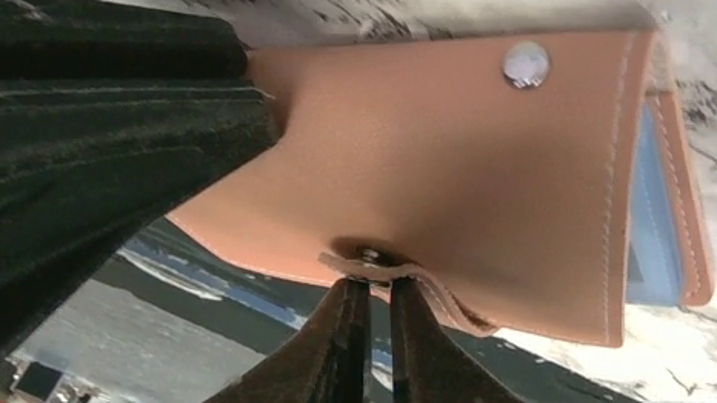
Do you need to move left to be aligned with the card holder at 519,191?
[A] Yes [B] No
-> B
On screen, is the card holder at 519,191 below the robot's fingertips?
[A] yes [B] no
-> B
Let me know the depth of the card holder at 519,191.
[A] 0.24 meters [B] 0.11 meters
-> B
